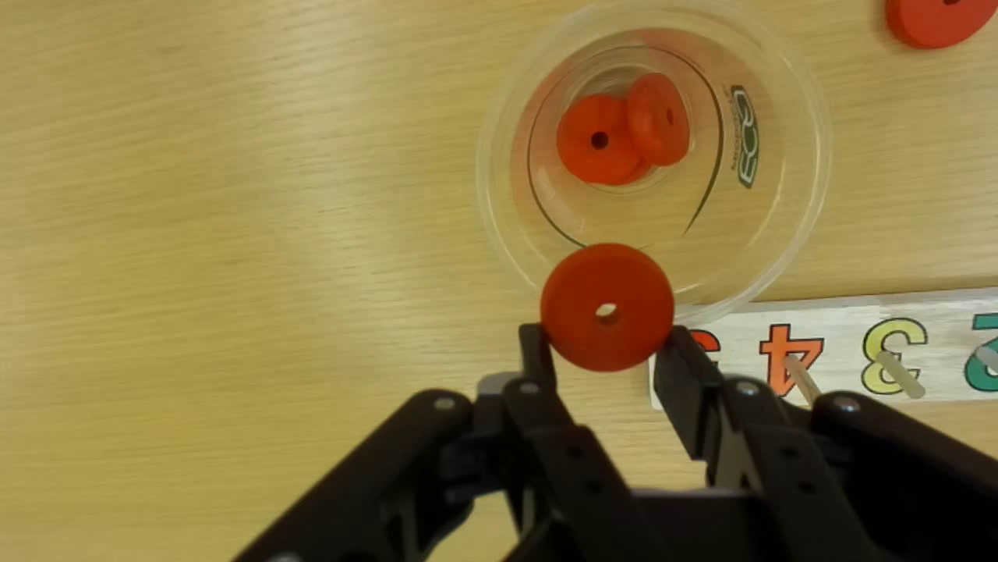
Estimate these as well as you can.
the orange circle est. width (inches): 1.4
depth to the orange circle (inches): 6.1
